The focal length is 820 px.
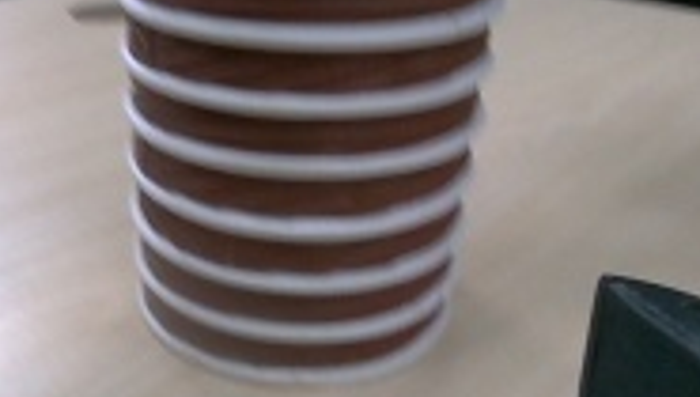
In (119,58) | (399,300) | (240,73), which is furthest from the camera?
(119,58)

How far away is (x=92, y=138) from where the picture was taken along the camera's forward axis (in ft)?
1.074

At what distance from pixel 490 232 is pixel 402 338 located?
0.083 metres

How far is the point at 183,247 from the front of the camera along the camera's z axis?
19.4cm

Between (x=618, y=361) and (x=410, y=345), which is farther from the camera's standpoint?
(x=410, y=345)

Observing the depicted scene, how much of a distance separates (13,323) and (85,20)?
0.307 m

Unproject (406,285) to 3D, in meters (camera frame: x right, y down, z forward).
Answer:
(0.013, 0.021, 0.200)

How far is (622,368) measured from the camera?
0.092m

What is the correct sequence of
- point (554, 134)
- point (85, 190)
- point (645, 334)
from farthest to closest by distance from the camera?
point (554, 134) → point (85, 190) → point (645, 334)

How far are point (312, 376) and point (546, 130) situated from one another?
0.652 feet

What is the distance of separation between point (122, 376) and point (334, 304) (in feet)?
0.184

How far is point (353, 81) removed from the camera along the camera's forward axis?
0.169 metres

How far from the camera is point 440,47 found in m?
0.176

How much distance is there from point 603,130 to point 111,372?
0.248 metres

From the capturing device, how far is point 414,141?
0.182m

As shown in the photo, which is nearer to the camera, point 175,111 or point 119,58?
point 175,111

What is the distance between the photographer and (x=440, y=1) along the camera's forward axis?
0.171 meters

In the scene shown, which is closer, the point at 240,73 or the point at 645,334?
the point at 645,334

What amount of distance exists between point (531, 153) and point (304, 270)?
0.584 feet

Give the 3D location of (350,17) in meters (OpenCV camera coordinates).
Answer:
(-0.001, -0.034, 0.163)

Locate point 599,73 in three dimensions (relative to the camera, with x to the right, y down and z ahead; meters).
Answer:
(0.118, -0.060, 0.438)

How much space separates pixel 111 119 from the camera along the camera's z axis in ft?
1.133

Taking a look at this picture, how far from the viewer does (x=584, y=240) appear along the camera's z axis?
279 mm
